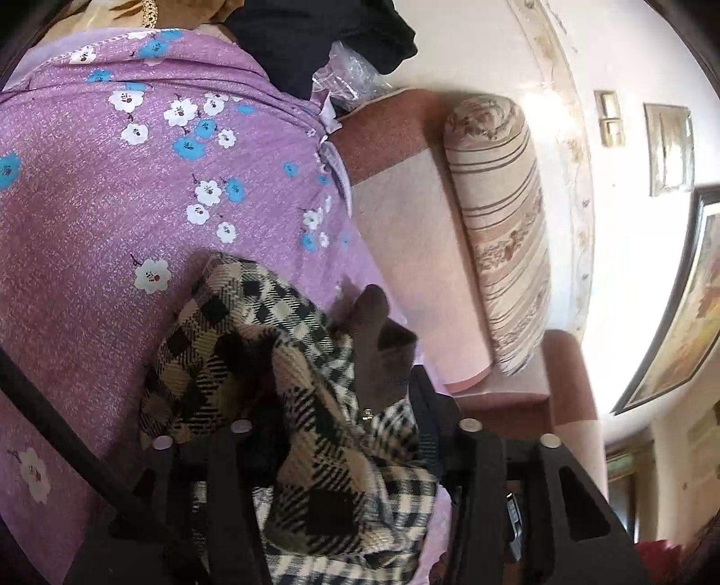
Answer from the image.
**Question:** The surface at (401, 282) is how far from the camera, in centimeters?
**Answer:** 53.2 centimeters

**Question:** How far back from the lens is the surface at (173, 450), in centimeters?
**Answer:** 6.5 centimeters

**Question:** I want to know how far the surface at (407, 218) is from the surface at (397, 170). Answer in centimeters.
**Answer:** 8.5 centimeters

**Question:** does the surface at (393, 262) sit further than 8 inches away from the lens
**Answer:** Yes

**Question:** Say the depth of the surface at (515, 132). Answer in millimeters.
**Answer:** 371 millimeters

